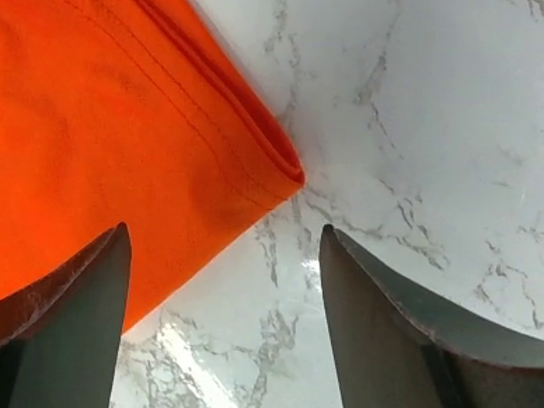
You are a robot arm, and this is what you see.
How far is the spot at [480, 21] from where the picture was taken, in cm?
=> 14.9 cm
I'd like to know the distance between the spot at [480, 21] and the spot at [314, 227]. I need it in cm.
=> 7.7 cm
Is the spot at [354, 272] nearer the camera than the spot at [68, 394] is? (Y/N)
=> N
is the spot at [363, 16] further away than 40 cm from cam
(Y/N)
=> N
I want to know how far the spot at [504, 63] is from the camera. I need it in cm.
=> 15.0 cm
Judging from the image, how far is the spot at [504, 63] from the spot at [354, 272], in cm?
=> 7.7 cm
